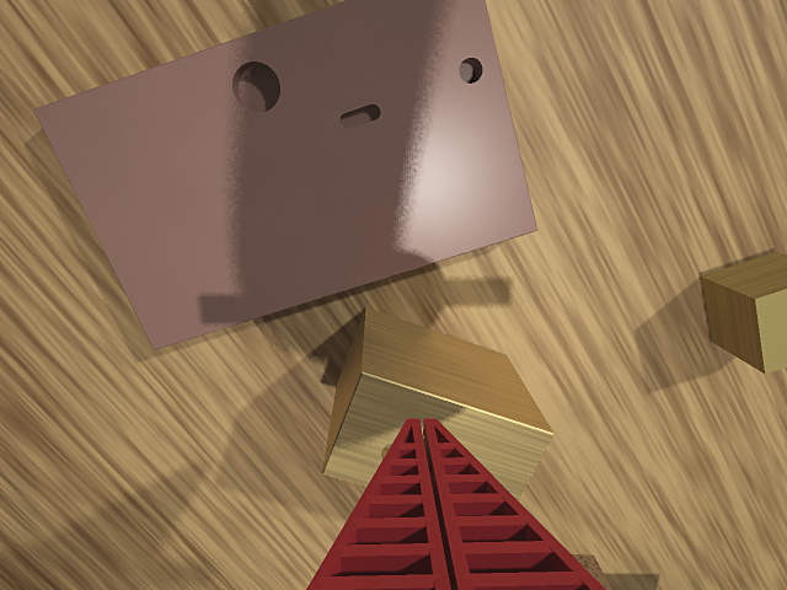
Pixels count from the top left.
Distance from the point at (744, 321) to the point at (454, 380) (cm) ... 13
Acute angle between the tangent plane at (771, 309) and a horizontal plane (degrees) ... 0
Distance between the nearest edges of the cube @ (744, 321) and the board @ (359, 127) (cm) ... 9
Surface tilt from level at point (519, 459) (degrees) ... 0
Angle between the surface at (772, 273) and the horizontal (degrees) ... 90
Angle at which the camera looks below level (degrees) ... 73
